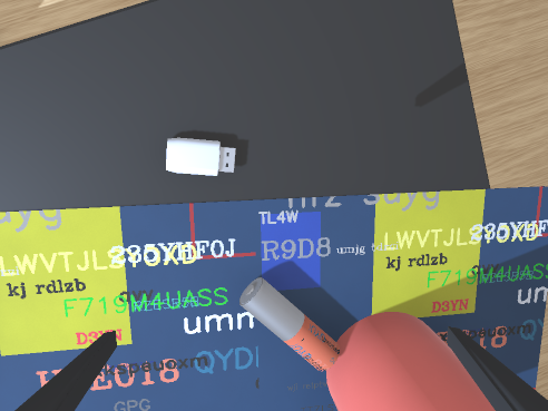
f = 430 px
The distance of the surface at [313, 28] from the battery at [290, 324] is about 17.5 cm.
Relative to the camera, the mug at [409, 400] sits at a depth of 21.6 cm.
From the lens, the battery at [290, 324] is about 26.2 cm away.
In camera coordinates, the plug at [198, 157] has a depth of 24.3 cm.
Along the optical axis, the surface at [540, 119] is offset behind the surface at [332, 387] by 71.8 cm.
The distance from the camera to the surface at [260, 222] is 26.6 cm.
